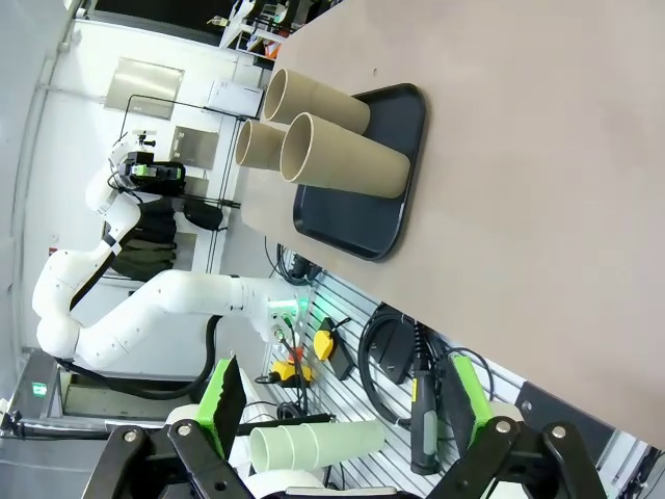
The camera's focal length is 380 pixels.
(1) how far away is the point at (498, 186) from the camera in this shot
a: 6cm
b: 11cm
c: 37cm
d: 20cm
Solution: c: 37cm
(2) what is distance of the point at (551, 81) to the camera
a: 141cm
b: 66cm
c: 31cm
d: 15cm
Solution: c: 31cm
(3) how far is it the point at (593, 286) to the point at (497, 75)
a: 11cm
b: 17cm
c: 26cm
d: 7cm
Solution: c: 26cm
